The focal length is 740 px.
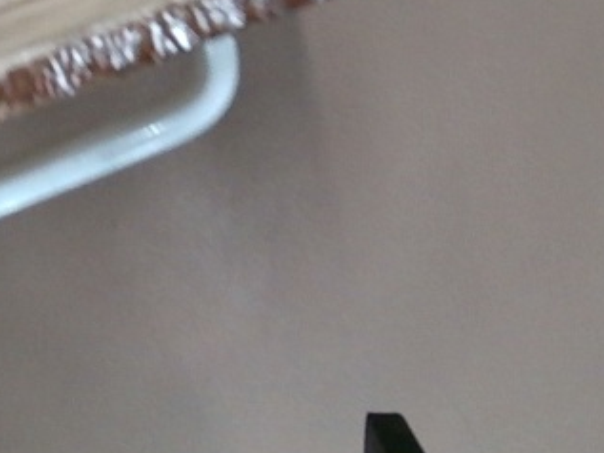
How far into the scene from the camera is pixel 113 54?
11.4 centimetres

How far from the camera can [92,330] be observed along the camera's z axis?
0.342m

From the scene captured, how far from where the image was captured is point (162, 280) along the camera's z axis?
34.7 cm

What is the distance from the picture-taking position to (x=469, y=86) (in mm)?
374

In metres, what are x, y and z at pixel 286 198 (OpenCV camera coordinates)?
(-0.008, -0.013, 0.357)

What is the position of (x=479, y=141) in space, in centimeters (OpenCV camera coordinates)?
(8.9, -4.4, 39.0)

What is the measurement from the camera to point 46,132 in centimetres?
29.4

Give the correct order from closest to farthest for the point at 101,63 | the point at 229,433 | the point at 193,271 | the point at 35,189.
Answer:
the point at 101,63, the point at 35,189, the point at 193,271, the point at 229,433

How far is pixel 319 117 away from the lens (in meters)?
0.347

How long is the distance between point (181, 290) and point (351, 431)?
5.70 inches

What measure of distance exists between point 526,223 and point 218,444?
206 millimetres

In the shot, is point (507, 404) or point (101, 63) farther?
point (507, 404)

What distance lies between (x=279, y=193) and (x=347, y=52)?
7.3 centimetres

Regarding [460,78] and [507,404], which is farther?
[507,404]

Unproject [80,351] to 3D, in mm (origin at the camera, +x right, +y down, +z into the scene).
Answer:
(-105, 59, 344)

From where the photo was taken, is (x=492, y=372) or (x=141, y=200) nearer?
(x=141, y=200)

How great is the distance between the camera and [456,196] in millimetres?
398

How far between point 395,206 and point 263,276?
0.076 m

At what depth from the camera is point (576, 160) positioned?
0.421 metres

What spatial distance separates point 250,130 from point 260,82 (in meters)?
0.022

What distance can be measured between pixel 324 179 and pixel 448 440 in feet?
0.660

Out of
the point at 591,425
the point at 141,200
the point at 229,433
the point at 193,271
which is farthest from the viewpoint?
the point at 591,425

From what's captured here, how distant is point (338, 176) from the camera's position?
1.194ft
